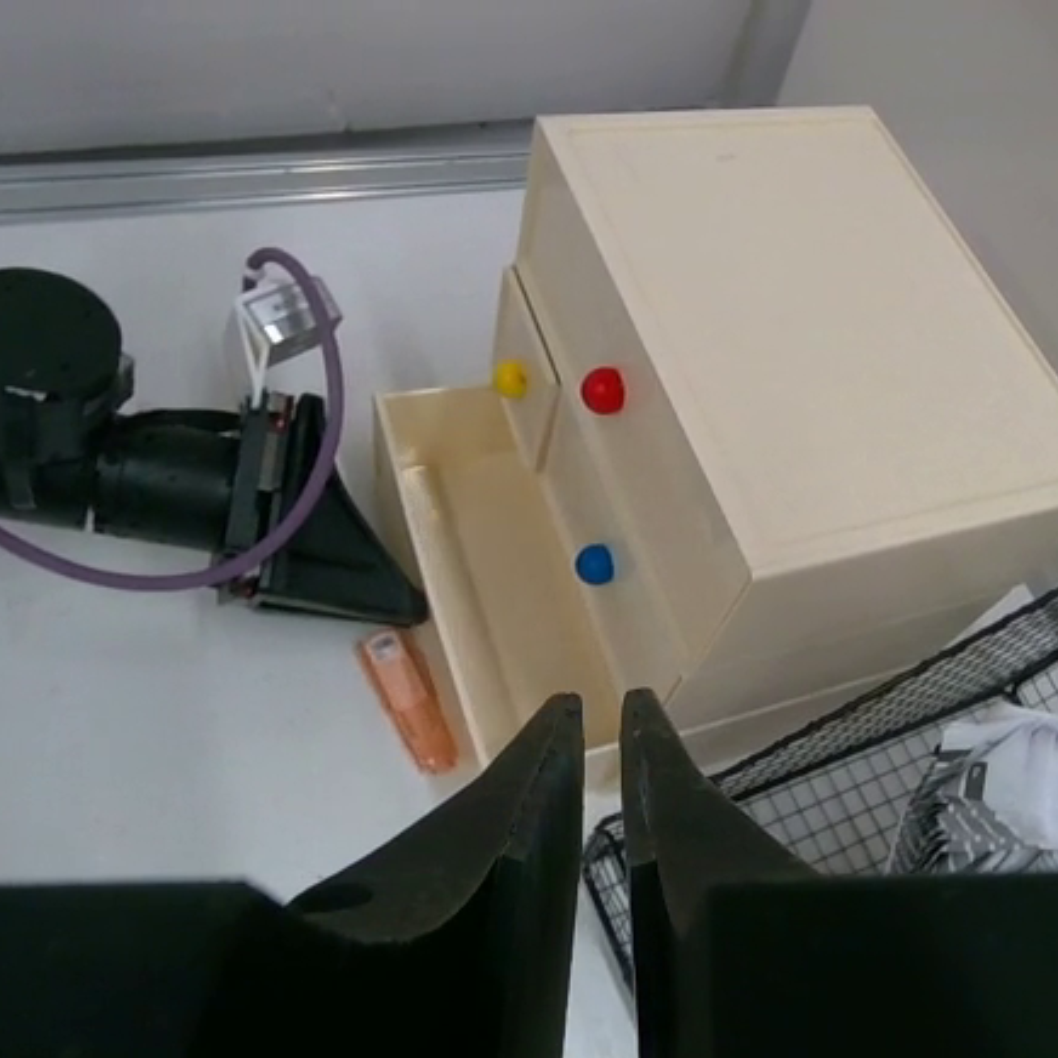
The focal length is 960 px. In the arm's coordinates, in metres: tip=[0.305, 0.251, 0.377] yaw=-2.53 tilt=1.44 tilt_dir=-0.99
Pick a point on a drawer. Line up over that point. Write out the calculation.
Drawer: at (629, 612)
Spot straight below the gripper: (432, 1029)
Gap right in the image: about 0.059 m
Gap up in the image: about 0.153 m
Image right, in the arm's axes = (cos(yaw), sin(yaw)) = (cos(-2.53), sin(-2.53)) = (-0.819, -0.574)
Image up, in the arm's axes = (-sin(yaw), cos(yaw)) = (0.574, -0.819)
Move = gap right * image right + gap up * image up = 0.059 * (-0.819, -0.574) + 0.153 * (0.574, -0.819) = (0.040, -0.159) m
Target = tip + move = (0.305, 0.251) + (0.040, -0.159) = (0.345, 0.092) m
Distance to move = sqrt(0.040^2 + (-0.159)^2) = 0.164 m
Lined up already (within 0.02 m)? 0.164 >= 0.02, so no
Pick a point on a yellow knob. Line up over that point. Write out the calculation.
Yellow knob: at (513, 374)
Spot straight below the gripper: (432, 1029)
Gap right in the image: about -0.002 m
Gap up in the image: about 0.280 m
Image right, in the arm's axes = (cos(yaw), sin(yaw)) = (cos(-2.53), sin(-2.53)) = (-0.819, -0.574)
Image up, in the arm's axes = (-sin(yaw), cos(yaw)) = (0.574, -0.819)
Move = gap right * image right + gap up * image up = -0.002 * (-0.819, -0.574) + 0.280 * (0.574, -0.819) = (0.162, -0.228) m
Target = tip + move = (0.305, 0.251) + (0.162, -0.228) = (0.467, 0.023) m
Distance to move = sqrt(0.162^2 + (-0.228)^2) = 0.280 m
Lined up already (within 0.02 m)? 0.280 >= 0.02, so no
